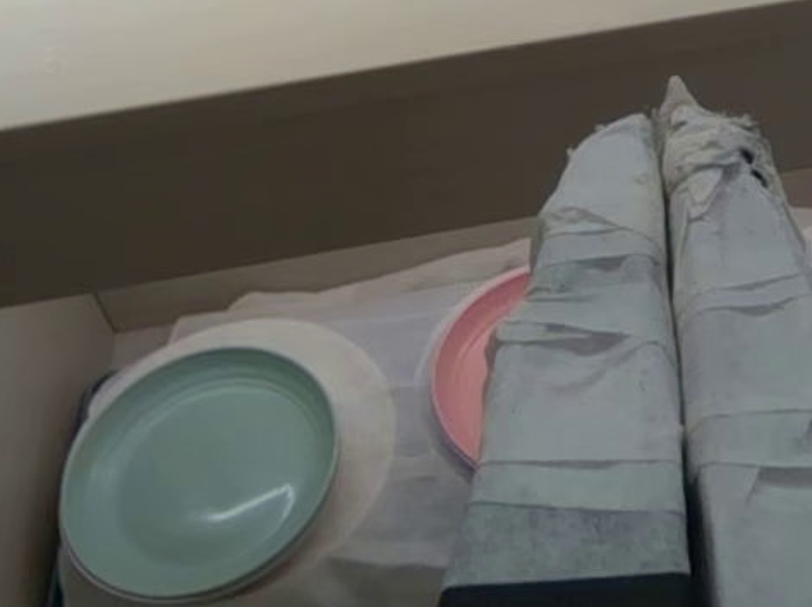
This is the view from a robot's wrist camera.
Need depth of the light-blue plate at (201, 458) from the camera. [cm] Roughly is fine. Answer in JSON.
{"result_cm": 77}
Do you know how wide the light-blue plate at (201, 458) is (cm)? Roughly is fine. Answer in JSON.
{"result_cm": 19}
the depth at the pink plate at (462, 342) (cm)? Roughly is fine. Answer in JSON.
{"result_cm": 82}
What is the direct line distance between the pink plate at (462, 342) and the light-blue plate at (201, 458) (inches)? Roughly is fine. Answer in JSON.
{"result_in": 8}
